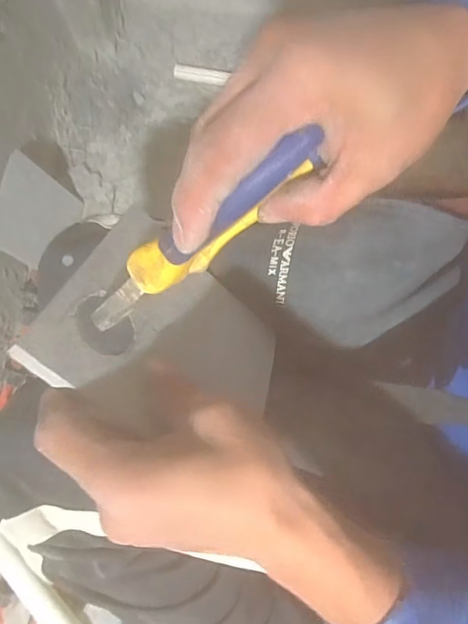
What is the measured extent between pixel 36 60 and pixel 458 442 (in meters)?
0.848

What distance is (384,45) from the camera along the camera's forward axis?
174 millimetres

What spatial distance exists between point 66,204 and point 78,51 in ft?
1.054

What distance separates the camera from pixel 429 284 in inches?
15.32

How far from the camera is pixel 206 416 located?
23.0 centimetres

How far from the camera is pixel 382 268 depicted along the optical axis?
1.200 feet

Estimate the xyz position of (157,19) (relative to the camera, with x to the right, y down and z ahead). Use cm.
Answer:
(-16.3, -62.8, 104.7)

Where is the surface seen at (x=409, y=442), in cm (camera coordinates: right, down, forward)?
(12.3, 9.0, 33.7)

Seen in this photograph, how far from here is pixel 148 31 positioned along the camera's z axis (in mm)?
1005

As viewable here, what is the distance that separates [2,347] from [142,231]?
533 millimetres

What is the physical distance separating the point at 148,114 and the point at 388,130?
841 millimetres

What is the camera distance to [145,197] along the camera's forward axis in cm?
87.5

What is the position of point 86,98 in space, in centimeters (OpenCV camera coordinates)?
(-28.0, -41.0, 94.7)

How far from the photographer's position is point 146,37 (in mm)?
998

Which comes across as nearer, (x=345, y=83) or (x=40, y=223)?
(x=345, y=83)

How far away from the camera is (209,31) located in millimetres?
974

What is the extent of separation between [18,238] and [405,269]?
0.588 meters

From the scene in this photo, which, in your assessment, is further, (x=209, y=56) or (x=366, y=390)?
(x=209, y=56)

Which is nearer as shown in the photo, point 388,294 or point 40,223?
point 388,294

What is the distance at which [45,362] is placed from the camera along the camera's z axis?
0.235 metres

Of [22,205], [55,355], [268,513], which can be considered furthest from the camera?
[22,205]

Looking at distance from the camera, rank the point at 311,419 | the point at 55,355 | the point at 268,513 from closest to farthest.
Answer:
the point at 268,513
the point at 55,355
the point at 311,419

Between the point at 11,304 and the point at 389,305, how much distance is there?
0.610 metres
